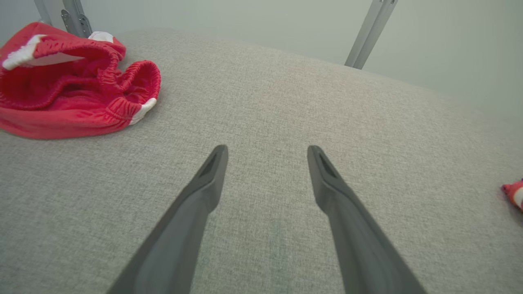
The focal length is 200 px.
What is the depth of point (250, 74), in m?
0.272
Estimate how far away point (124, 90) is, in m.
0.174
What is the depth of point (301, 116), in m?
0.226
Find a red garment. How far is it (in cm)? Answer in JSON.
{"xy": [70, 97], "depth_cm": 17.7}
